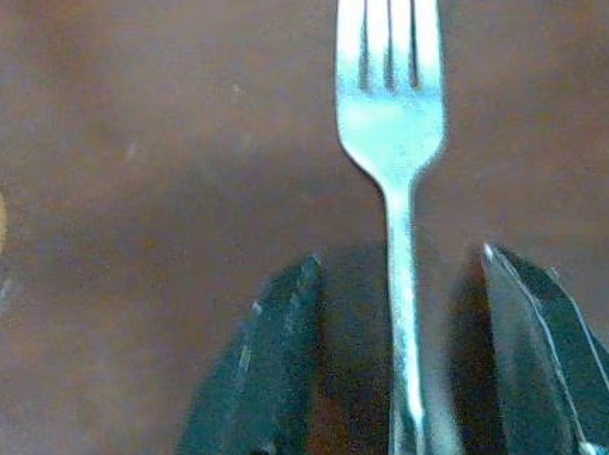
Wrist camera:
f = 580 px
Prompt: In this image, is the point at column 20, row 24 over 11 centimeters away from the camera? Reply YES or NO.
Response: YES

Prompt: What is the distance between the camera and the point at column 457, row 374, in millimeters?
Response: around 100 millimeters

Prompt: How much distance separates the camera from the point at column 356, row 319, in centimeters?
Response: around 11.1 centimeters

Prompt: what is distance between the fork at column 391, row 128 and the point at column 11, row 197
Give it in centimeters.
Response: around 8.2 centimeters

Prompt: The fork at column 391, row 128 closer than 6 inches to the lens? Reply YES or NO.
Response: YES

